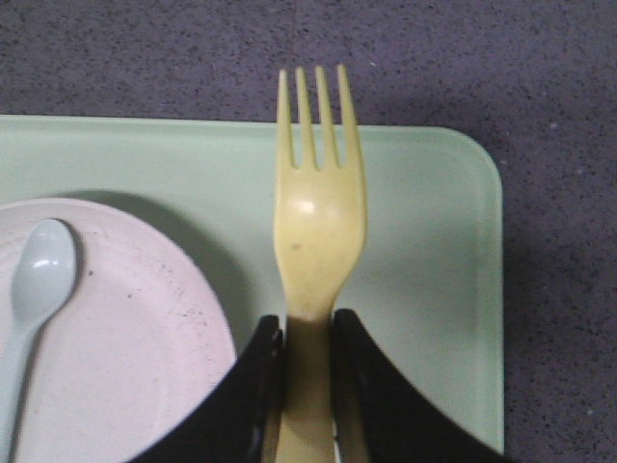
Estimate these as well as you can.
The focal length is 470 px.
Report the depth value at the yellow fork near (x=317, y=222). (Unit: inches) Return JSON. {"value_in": 4.7}
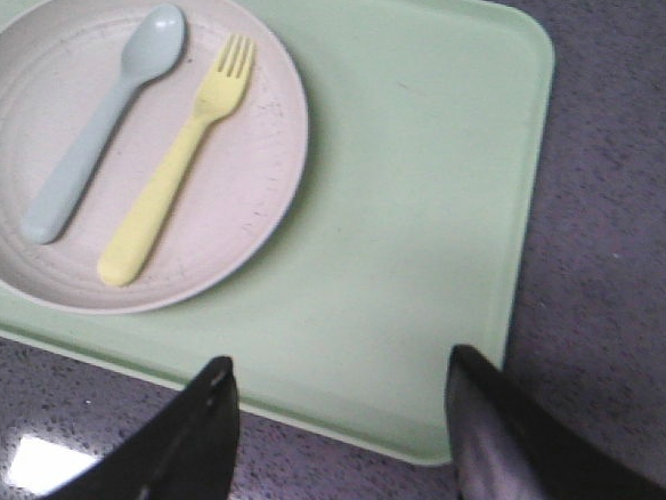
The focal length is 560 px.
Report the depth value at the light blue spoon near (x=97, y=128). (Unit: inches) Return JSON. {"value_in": 12.7}
